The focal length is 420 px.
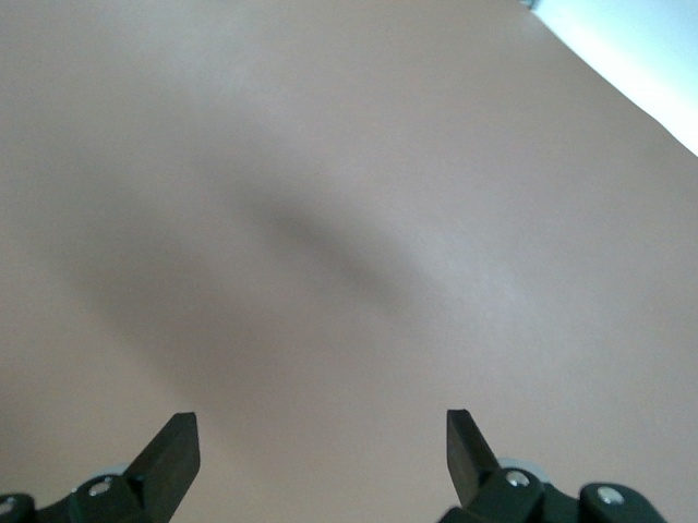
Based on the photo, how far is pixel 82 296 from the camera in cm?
53.8

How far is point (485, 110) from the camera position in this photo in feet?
1.525

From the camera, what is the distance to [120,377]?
534mm

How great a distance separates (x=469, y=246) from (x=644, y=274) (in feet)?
0.606

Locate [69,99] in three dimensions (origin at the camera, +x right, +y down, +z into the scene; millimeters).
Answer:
(-359, -208, 531)

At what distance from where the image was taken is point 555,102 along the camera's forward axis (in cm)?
45.5

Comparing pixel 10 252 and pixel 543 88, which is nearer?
pixel 543 88

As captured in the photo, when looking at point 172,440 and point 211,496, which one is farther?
point 211,496

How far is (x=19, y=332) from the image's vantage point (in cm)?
54.7

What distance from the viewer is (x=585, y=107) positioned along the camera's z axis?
451 mm

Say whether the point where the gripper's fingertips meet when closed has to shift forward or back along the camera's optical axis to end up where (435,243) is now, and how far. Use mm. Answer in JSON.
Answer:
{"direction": "forward", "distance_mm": 312}

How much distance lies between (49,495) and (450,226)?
613mm

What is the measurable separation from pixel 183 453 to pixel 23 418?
1.890 feet

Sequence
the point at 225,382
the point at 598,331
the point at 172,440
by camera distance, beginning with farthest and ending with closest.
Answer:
the point at 225,382
the point at 598,331
the point at 172,440

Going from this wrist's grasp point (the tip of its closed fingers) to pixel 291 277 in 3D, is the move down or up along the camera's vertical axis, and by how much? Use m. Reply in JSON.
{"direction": "up", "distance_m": 0.043}

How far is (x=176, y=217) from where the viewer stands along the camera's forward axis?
519 mm

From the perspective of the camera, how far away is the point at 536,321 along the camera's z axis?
1.519 ft

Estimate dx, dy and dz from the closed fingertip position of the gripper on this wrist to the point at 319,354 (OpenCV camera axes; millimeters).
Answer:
(-28, 48, 335)

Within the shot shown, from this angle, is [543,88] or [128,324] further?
[128,324]

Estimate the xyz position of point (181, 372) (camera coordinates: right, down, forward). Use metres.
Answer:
(-0.212, 0.136, 0.524)

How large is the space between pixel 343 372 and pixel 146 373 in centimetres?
25.1

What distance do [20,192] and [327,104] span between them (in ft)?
1.366

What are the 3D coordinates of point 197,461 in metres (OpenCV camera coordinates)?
(-0.055, 0.071, 0.150)

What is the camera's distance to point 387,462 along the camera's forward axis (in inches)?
19.28

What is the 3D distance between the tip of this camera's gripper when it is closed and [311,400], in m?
0.355

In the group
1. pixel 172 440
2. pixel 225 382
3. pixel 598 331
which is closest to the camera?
pixel 172 440

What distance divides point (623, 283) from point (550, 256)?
0.266ft
